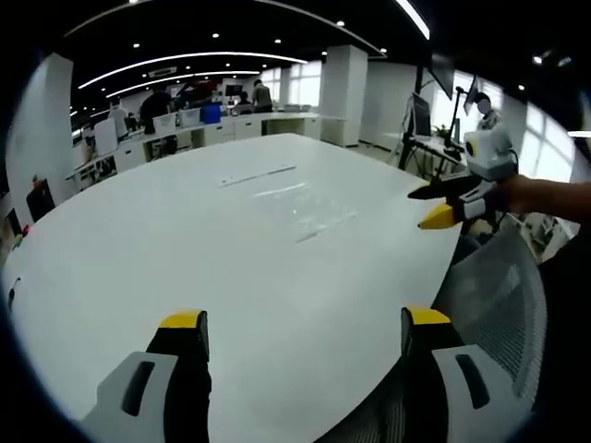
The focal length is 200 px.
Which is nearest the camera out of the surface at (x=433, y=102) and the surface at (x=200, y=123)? the surface at (x=200, y=123)
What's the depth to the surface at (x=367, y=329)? 223 mm
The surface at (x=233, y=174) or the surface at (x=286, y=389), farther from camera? the surface at (x=233, y=174)
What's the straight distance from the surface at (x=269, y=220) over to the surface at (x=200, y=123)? 2505 mm
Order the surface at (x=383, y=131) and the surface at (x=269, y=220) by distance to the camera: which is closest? the surface at (x=269, y=220)
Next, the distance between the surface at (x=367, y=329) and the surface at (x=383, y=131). 5221 mm
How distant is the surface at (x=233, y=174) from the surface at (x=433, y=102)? 4733 mm
